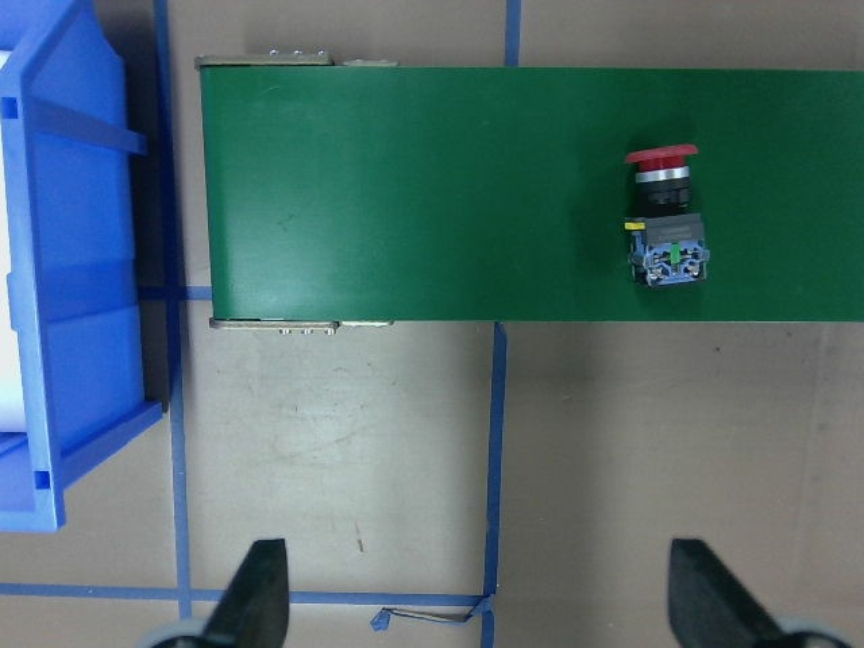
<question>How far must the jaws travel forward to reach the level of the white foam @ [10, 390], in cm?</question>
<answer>27.4 centimetres.</answer>
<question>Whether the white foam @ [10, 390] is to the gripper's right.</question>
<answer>No.</answer>
